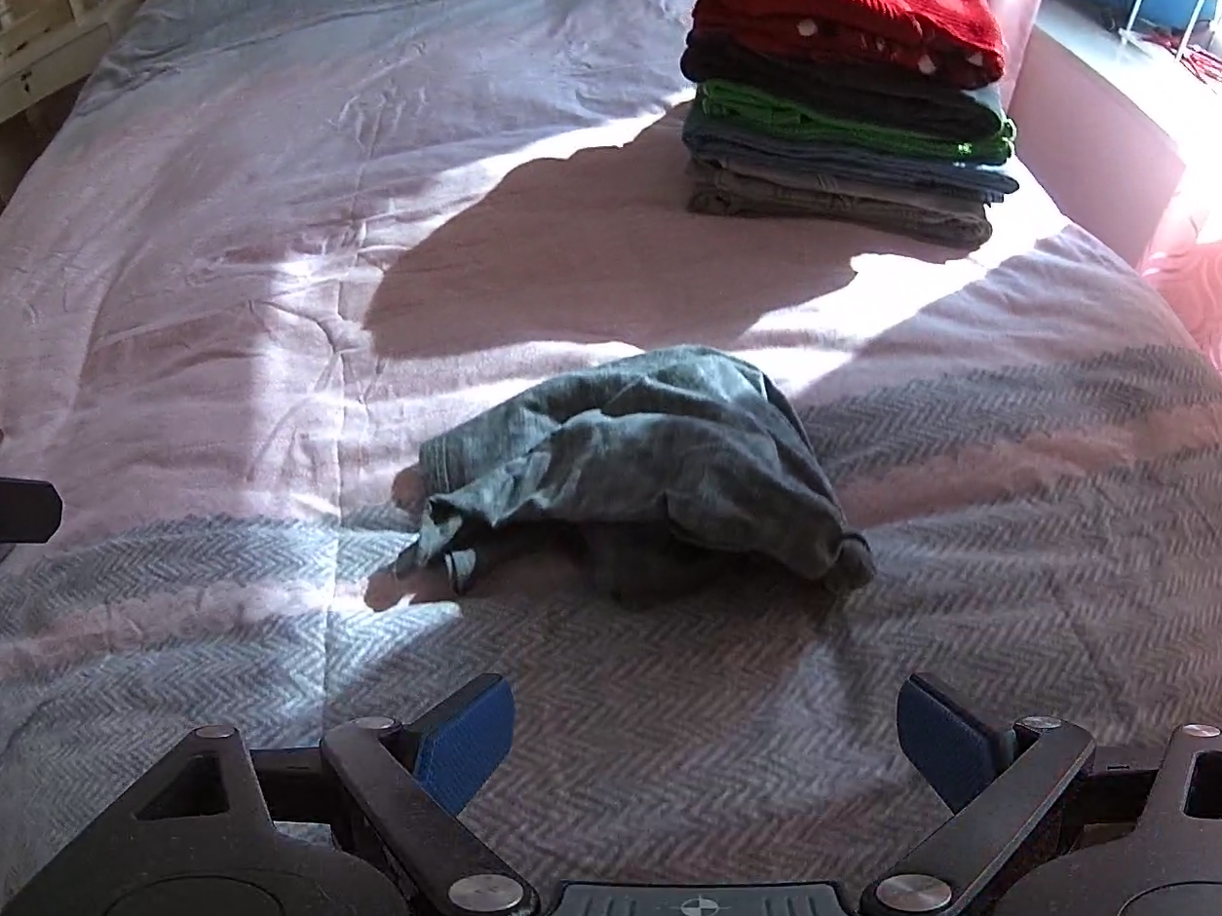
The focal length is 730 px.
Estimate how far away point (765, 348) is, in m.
0.540
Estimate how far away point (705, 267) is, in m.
0.607
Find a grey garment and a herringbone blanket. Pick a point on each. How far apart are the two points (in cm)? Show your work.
Grey garment: at (670, 461), depth ~ 36.7 cm
Herringbone blanket: at (297, 246), depth ~ 60.7 cm
Difference in the image plane ~ 44.7 cm
Depth difference = 60.7 - 36.7 = 24.0 cm
Straight-line distance = sqrt(difference in the image plane**2 + depth difference**2) = sqrt(44.7**2 + 24.0**2) = 50.7 cm
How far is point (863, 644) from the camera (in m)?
0.392
